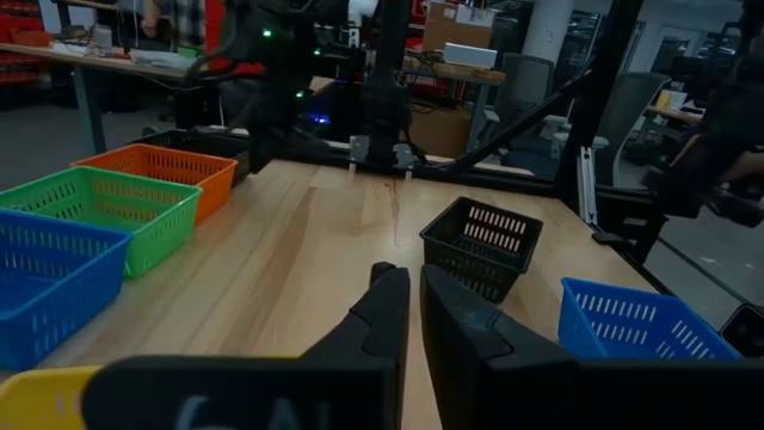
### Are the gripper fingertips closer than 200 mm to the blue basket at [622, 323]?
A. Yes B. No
B

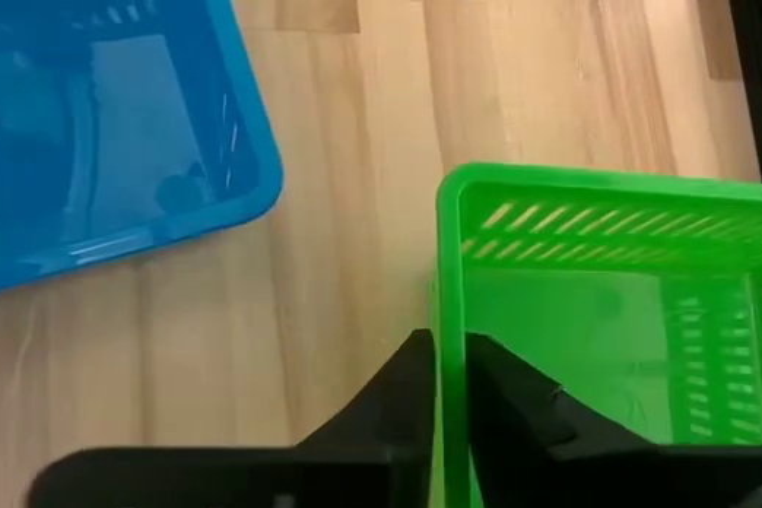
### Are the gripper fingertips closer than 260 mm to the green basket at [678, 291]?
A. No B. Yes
B

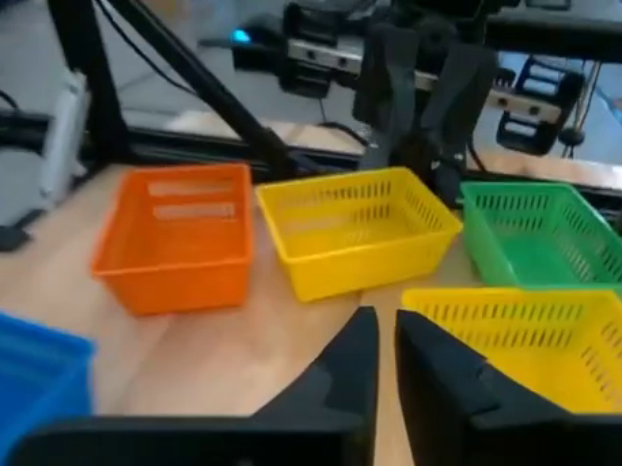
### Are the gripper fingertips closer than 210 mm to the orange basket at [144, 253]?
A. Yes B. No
B

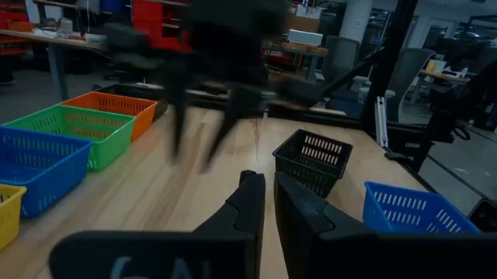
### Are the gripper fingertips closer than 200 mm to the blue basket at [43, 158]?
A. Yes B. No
B

